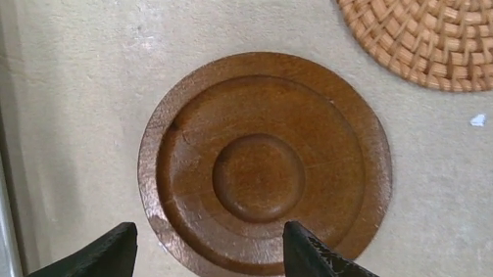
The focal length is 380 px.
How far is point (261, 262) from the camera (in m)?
0.179
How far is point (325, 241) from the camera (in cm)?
17.1
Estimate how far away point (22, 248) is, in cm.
20.3
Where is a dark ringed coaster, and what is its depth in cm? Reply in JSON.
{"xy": [265, 169], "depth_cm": 17.1}
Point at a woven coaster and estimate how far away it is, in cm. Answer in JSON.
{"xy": [436, 3], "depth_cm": 14.4}
